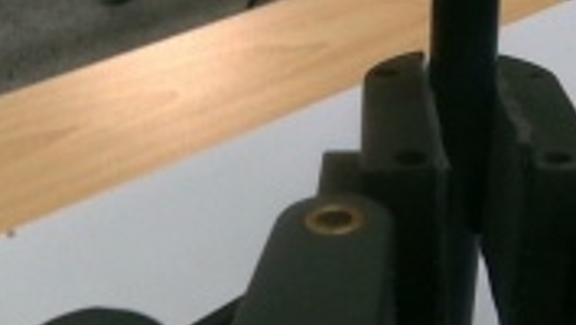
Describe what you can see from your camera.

Dark mechanical parts, likely from a gripper, stand in front of a plain white surface with a light wood strip along it and a grey area beyond.

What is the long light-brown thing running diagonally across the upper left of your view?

It is a strip of light wood or wood-look material.

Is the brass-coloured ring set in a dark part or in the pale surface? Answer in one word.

Dark

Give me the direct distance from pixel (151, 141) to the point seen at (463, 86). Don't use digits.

twenty-seven centimetres

